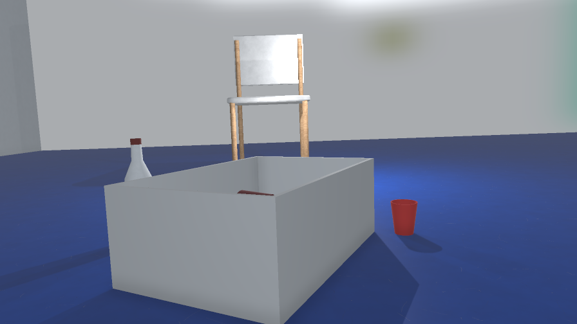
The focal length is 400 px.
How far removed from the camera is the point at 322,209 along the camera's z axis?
829 millimetres

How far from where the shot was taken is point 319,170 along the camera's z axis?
1.25 m

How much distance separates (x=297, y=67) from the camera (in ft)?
8.08

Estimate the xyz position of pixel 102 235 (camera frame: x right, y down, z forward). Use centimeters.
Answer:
(-58.0, 22.9, 125.4)

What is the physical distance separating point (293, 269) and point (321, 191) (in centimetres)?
17.8

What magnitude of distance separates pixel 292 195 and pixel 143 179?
1.285ft

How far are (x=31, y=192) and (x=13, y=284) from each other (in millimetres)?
1431

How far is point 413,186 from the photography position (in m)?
1.91

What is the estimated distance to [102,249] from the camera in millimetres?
1113

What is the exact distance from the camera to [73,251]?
3.642 ft

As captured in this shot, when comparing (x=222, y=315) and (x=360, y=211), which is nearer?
(x=222, y=315)

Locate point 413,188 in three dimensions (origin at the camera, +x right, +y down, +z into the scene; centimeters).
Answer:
(57.8, 12.3, 186.0)

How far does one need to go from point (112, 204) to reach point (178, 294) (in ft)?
0.75

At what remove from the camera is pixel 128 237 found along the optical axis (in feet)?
2.66

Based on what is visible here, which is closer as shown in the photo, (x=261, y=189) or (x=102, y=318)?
(x=102, y=318)

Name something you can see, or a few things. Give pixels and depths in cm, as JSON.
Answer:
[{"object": "cup", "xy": [404, 216], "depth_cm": 113.6}]

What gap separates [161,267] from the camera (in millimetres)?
777

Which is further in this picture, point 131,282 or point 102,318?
point 131,282
